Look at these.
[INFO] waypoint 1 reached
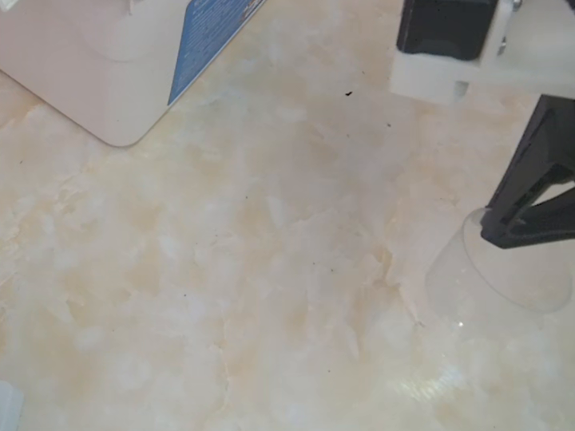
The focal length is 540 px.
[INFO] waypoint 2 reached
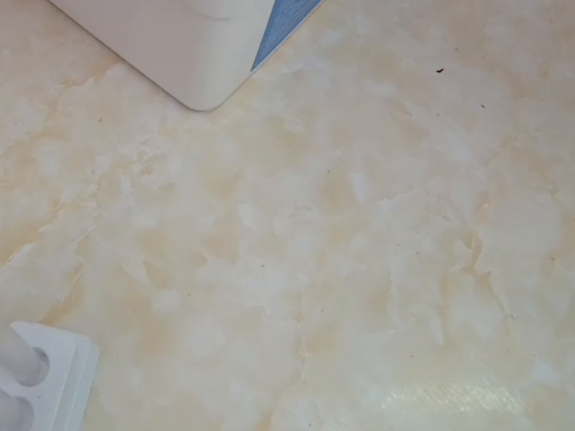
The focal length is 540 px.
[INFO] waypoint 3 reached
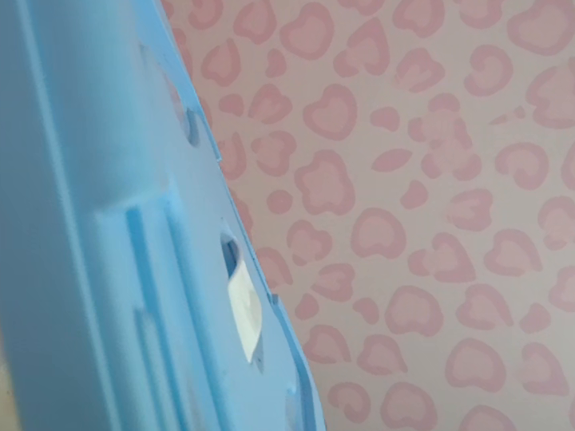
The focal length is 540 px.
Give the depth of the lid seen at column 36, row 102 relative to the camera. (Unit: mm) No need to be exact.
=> 58 mm.
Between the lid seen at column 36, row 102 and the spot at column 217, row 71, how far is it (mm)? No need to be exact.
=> 740 mm.
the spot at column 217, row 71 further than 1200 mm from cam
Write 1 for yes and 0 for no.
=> 0
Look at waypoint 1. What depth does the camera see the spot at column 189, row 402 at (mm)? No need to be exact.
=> 323 mm.
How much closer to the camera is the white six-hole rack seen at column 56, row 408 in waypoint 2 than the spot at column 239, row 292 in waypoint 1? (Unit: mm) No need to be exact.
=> 120 mm.
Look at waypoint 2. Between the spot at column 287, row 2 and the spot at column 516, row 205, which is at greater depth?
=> The spot at column 516, row 205.
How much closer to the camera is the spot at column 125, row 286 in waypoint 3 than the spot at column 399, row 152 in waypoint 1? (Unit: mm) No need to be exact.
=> 388 mm.
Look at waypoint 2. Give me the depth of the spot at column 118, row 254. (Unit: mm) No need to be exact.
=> 328 mm.
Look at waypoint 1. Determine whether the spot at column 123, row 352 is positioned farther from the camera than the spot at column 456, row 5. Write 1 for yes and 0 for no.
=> 1
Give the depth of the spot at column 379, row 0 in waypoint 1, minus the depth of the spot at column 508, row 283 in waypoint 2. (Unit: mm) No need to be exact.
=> 149 mm.
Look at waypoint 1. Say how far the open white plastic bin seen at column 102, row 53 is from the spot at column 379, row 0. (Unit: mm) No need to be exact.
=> 333 mm.
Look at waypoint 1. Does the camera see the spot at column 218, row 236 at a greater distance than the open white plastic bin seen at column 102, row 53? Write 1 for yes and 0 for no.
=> 1
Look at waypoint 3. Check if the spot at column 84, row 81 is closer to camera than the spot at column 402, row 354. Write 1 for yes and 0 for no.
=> 1
